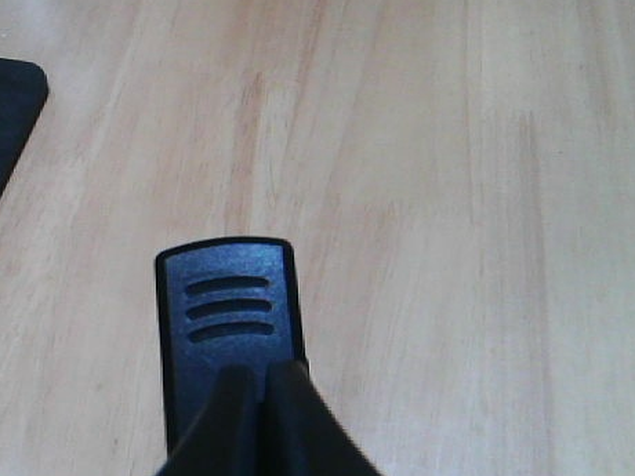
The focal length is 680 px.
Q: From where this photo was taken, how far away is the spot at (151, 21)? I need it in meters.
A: 0.336m
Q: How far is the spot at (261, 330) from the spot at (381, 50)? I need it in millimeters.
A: 209mm
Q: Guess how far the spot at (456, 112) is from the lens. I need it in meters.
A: 0.296m
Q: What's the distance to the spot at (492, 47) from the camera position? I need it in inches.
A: 12.6in
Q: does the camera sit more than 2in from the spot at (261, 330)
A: yes
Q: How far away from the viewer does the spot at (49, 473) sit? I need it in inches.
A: 8.5in
